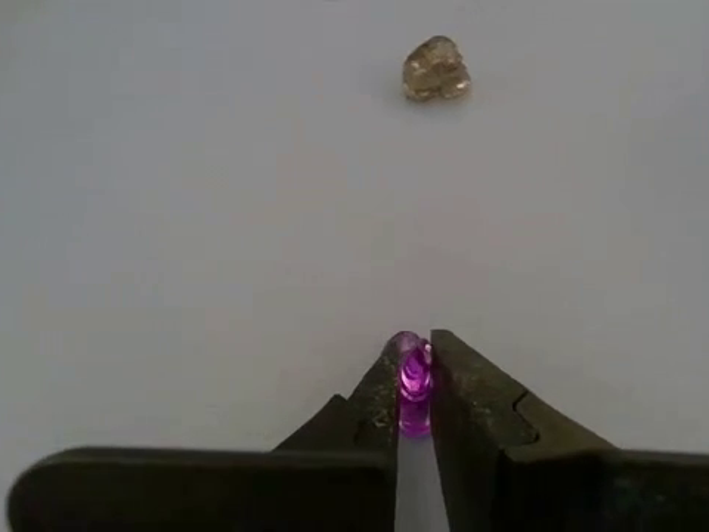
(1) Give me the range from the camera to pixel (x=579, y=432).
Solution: Measured from the camera, pixel (x=579, y=432) is 6.3 cm away.
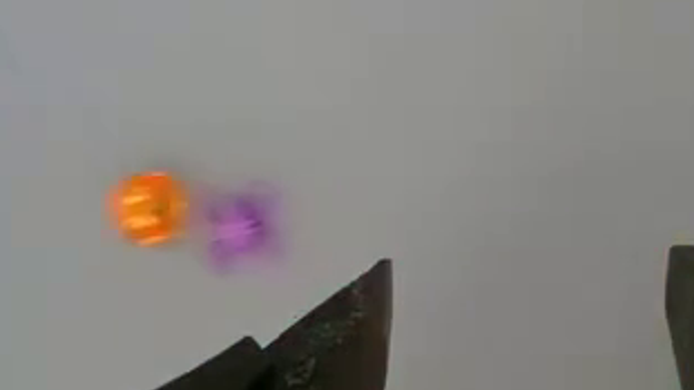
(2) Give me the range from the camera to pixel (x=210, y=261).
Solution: Measured from the camera, pixel (x=210, y=261) is 25.0 cm away.
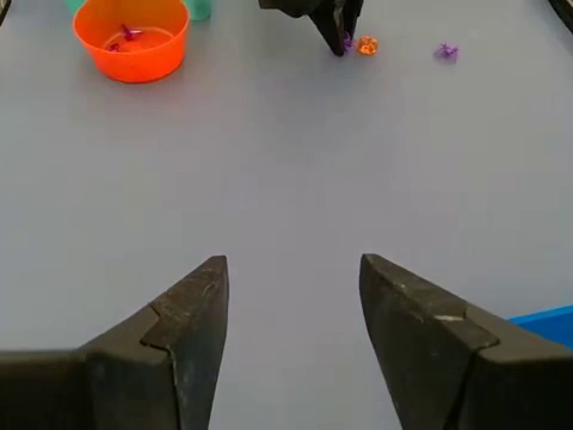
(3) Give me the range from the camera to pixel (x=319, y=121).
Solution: Measured from the camera, pixel (x=319, y=121) is 39.8 cm away.
